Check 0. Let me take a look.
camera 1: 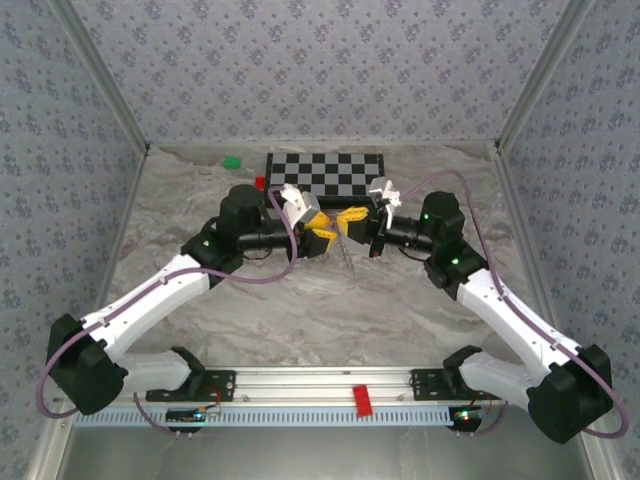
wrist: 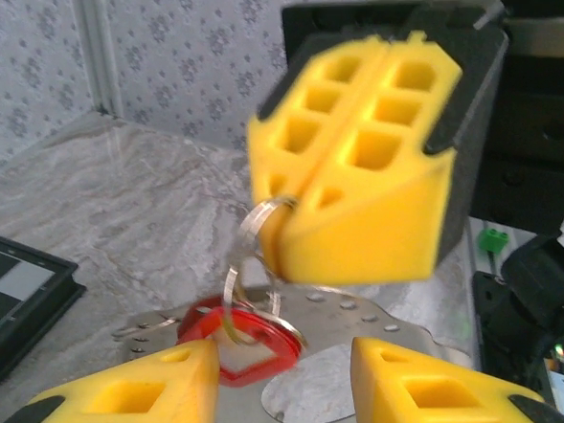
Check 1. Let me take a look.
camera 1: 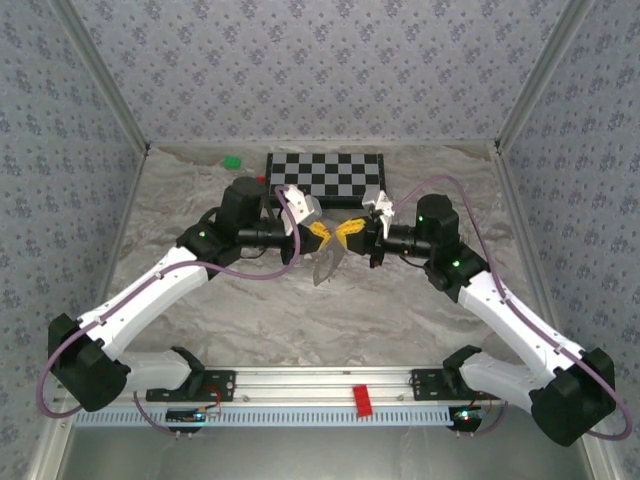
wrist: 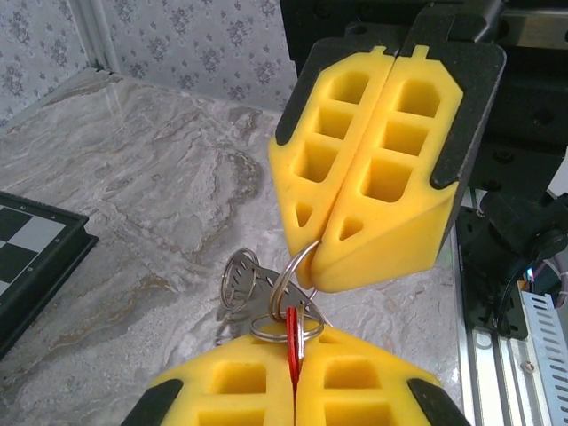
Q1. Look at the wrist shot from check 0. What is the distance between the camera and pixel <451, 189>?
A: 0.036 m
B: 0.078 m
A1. B

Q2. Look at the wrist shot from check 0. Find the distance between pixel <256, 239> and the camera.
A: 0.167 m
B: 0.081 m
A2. B

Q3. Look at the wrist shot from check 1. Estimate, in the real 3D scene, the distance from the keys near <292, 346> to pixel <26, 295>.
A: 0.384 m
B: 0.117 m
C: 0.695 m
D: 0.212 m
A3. A

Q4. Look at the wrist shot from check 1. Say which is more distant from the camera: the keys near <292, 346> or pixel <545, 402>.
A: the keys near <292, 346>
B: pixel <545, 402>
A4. B

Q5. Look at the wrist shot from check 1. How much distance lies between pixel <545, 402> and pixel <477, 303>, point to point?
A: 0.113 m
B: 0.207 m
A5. A

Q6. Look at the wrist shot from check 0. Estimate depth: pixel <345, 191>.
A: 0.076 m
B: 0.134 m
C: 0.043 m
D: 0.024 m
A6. A

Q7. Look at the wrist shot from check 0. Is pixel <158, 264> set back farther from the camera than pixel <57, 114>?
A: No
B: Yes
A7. A

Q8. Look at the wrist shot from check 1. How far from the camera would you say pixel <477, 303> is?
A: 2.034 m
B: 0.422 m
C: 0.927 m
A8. B

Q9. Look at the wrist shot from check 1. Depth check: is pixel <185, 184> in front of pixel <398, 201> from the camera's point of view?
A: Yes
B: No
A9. B

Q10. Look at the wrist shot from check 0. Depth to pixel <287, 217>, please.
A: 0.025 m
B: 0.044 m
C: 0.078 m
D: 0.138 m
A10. C

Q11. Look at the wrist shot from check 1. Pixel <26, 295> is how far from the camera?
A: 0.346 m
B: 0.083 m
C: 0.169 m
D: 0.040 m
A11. A

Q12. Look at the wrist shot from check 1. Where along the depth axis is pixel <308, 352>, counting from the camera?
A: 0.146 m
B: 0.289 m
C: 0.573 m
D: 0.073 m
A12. D

